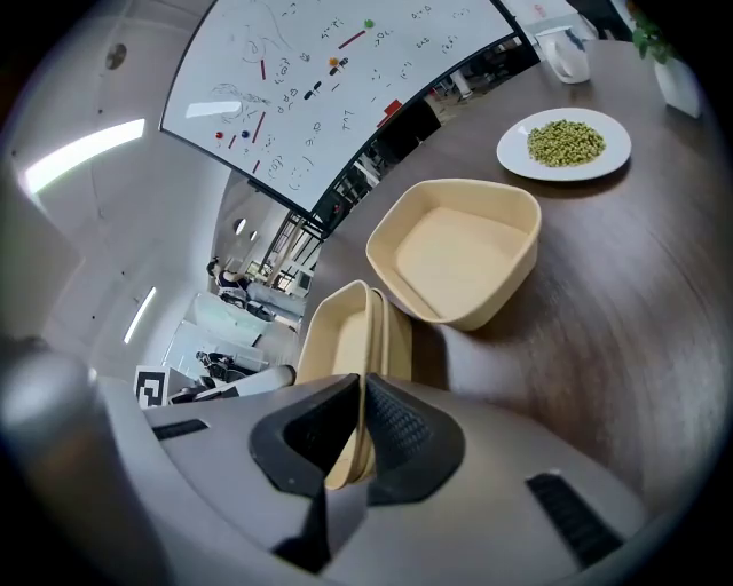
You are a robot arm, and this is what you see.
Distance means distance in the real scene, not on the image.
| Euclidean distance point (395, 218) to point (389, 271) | 7.5 centimetres |
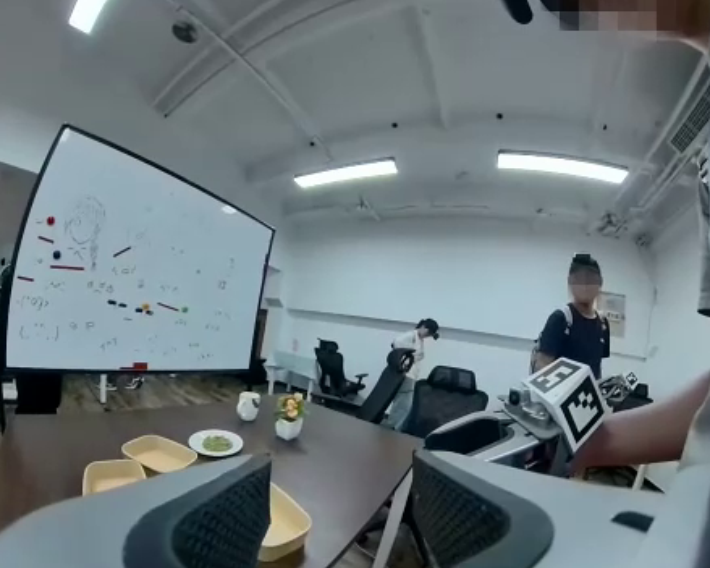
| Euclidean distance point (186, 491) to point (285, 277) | 465.4 centimetres |
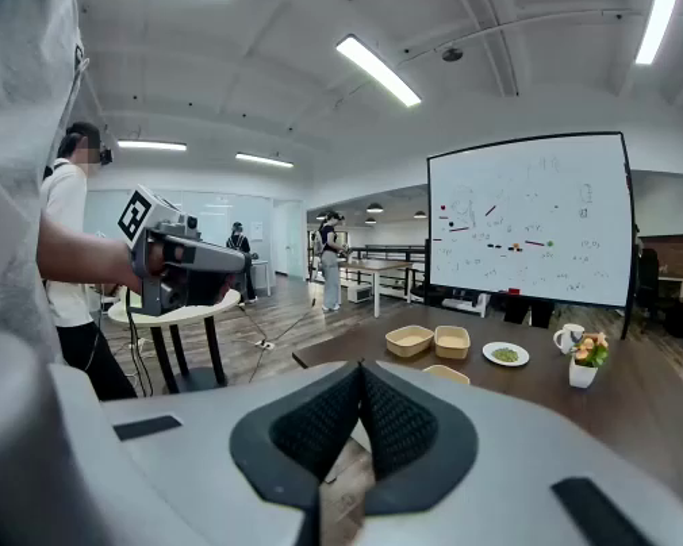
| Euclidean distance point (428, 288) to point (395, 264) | 207.3 centimetres |
